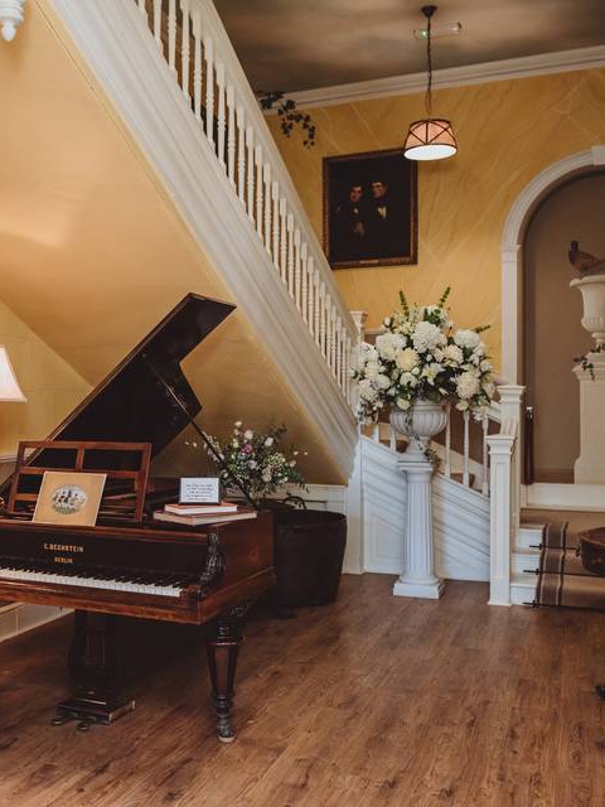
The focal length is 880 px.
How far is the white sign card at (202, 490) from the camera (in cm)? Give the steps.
Endpoints: (179, 490), (220, 490)
Actual size ≈ 16.5 cm
Size in the image = 220 - 179 = 41 px
Depth = focal length · actual size / size in the image = 880 · 16.5 / 41 = 354.1 cm
